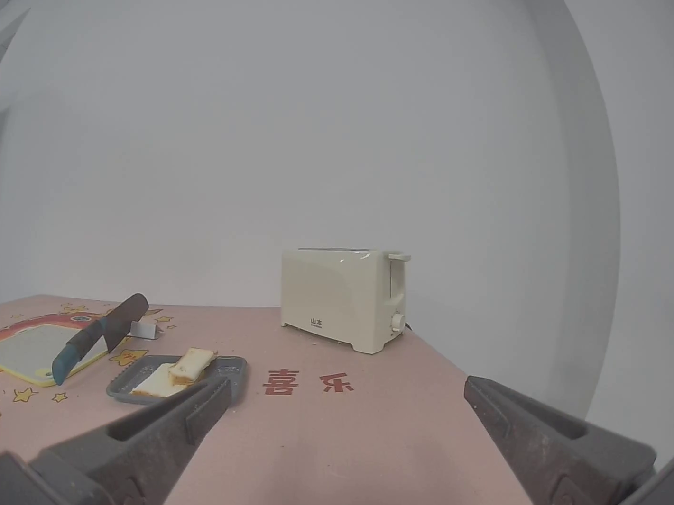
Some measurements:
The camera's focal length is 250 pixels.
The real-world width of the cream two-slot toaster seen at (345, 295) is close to 15 centimeters.
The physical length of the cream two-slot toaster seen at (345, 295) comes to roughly 24 centimeters.
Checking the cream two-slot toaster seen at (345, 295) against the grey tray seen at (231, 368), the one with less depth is the grey tray.
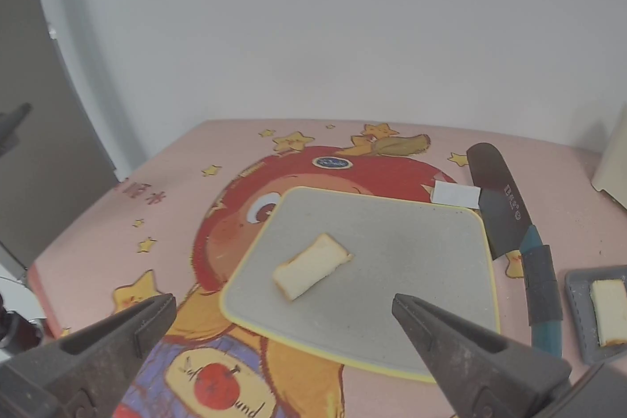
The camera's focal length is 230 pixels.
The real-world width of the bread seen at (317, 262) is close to 3 centimeters.
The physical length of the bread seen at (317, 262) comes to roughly 8 centimeters.
